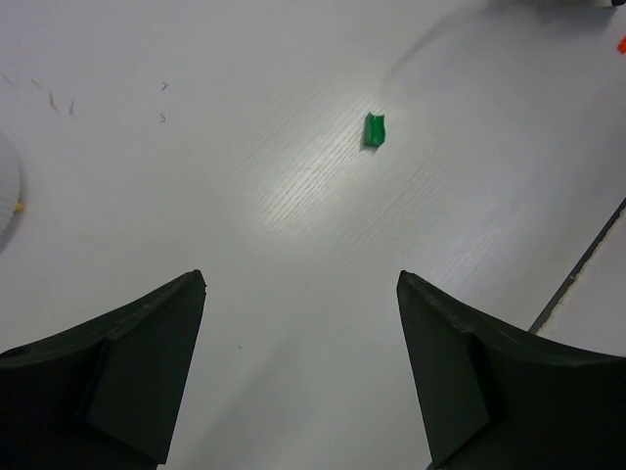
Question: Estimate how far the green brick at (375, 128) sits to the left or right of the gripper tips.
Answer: For the fingers to line up with the green brick at (375, 128), the hand should shift 6.6 centimeters right.

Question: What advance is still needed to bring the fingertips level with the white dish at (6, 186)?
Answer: The forward distance from the fingertips along the tool axis to the white dish at (6, 186) is 13.3 centimeters.

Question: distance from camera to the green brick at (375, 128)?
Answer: The green brick at (375, 128) lies at roughly 37.3 centimeters from the camera.

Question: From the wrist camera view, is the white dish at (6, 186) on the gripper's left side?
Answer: Yes

